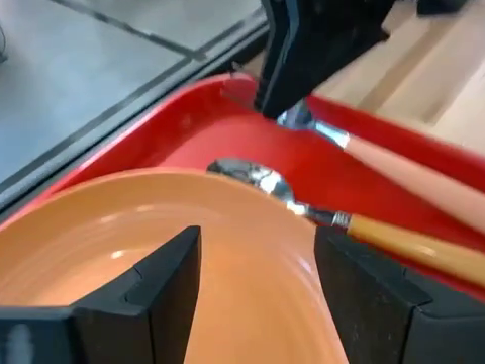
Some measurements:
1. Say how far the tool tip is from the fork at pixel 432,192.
approx. 15.3 centimeters
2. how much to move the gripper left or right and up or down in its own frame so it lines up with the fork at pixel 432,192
11.7 centimeters right, 2.0 centimeters down
